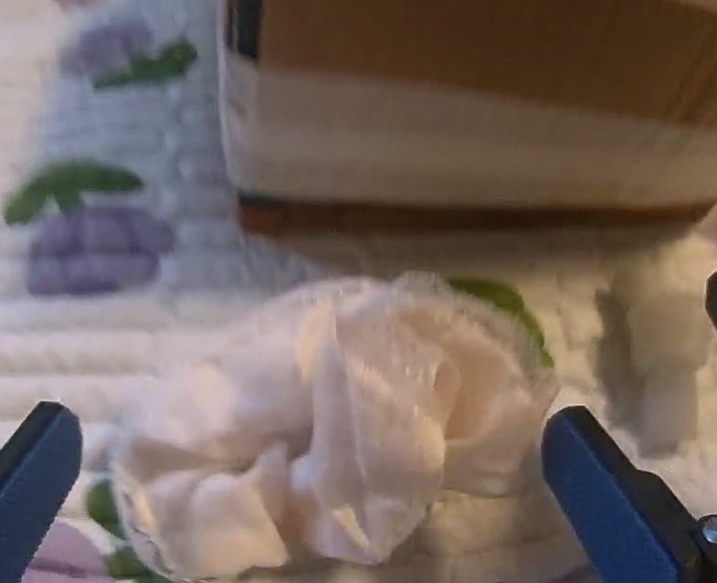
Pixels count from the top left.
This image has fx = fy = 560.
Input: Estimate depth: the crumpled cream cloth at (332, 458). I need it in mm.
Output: about 105 mm
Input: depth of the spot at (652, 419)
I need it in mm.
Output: about 160 mm
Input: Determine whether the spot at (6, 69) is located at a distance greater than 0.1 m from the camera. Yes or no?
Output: yes
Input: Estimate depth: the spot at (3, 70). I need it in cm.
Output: about 21.3 cm
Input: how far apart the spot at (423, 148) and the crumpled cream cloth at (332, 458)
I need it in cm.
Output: about 8.7 cm
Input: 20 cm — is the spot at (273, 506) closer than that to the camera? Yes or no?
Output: yes
